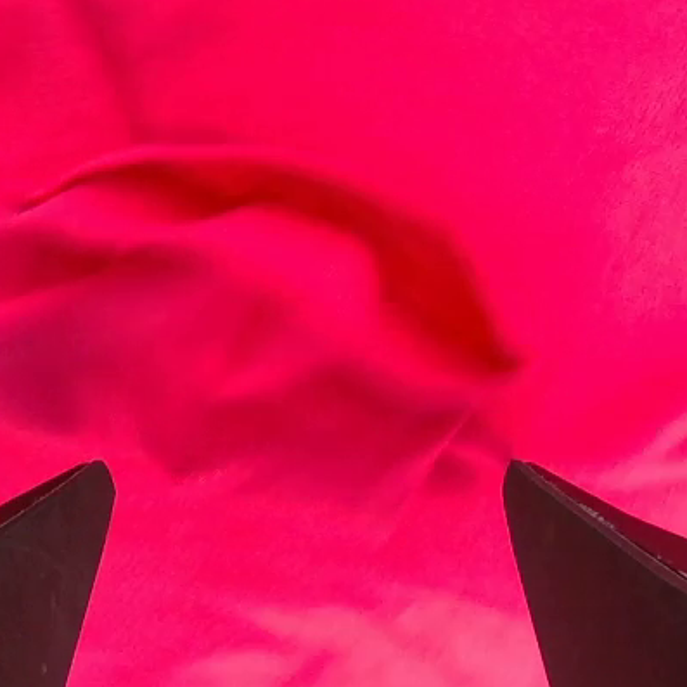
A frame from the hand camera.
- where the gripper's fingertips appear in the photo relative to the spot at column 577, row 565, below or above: above
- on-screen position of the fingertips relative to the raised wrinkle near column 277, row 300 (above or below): below
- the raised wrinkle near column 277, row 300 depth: 16 cm
